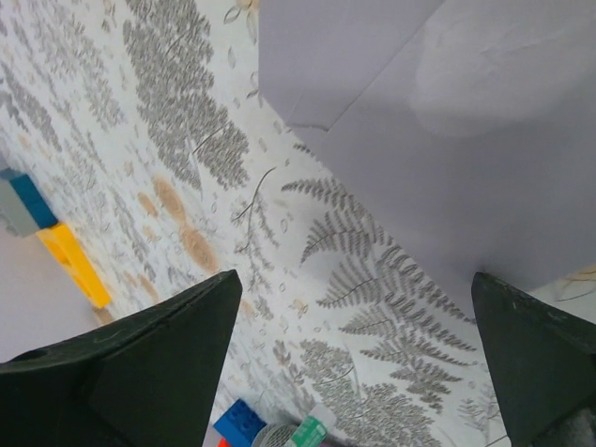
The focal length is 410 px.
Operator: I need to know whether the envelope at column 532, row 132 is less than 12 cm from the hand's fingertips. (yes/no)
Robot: yes
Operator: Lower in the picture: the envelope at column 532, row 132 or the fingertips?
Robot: the fingertips
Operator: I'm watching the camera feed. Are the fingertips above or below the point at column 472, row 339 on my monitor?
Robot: above
